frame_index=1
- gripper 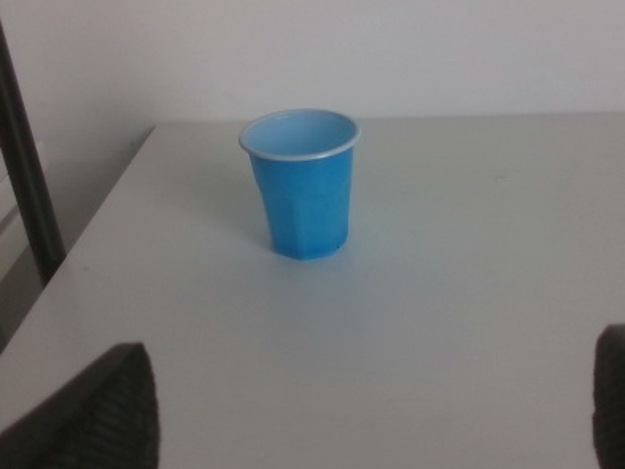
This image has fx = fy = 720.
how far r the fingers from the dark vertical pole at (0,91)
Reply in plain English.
Around 36.9 cm, I'd say.
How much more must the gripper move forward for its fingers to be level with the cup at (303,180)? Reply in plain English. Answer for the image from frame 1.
About 28.4 cm, forward only.
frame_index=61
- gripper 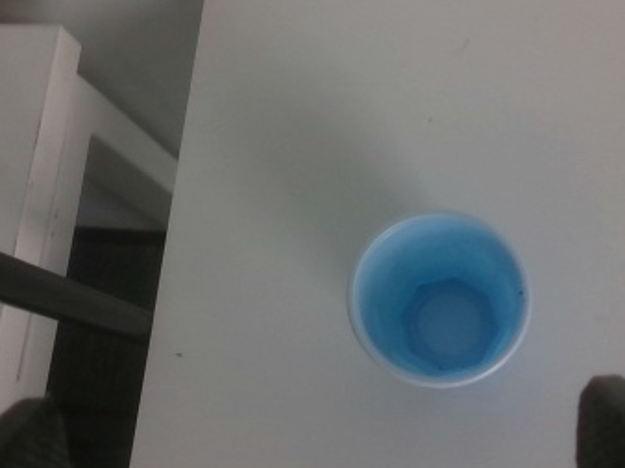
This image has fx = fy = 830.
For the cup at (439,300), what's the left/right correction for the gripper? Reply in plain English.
It's 6.1 cm to the right.
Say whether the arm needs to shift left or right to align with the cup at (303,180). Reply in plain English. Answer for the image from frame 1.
My answer: left.
